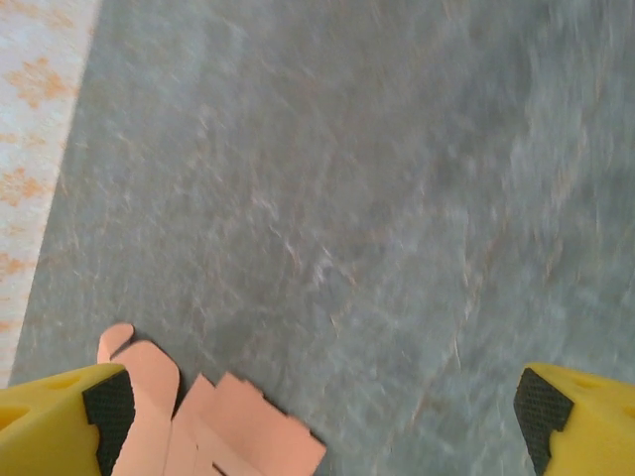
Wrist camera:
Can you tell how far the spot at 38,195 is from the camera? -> The range from the camera to the spot at 38,195 is 0.496 metres.
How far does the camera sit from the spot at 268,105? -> Relative to the camera, the spot at 268,105 sits at a depth of 0.265 metres.
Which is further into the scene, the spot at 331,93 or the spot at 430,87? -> In terms of distance to the camera, between the spot at 331,93 and the spot at 430,87 the larger belongs to the spot at 331,93.
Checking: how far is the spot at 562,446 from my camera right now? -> Judging by eye, the spot at 562,446 is 0.077 metres from the camera.
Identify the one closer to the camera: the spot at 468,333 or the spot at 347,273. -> Of the spot at 468,333 and the spot at 347,273, the one in front from the camera's view is the spot at 468,333.
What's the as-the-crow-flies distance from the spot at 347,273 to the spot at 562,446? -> A string stretched from the spot at 347,273 to the spot at 562,446 would measure 0.166 metres.
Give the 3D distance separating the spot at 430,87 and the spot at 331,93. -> The 3D distance between the spot at 430,87 and the spot at 331,93 comes to 0.062 metres.
